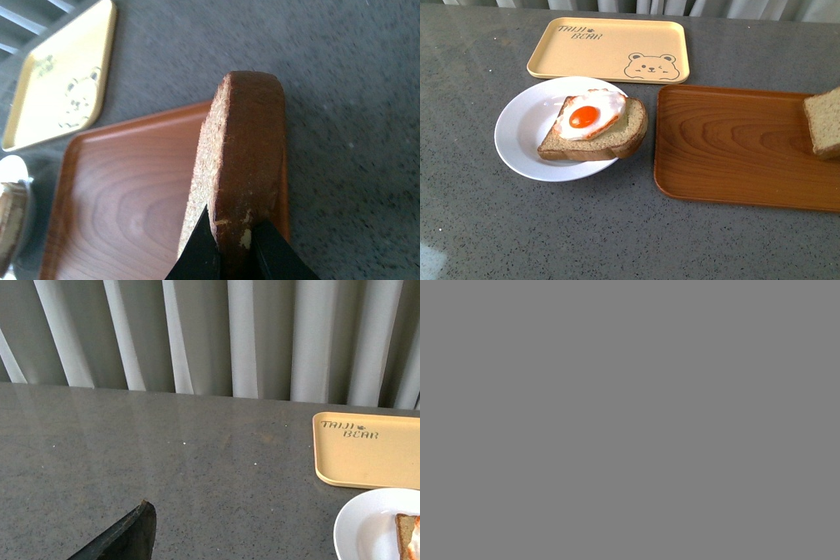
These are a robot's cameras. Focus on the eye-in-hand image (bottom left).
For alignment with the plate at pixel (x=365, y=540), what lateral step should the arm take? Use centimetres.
right 12.0
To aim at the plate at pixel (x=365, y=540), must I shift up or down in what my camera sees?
down
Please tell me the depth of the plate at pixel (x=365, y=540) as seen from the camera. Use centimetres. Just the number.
39.0
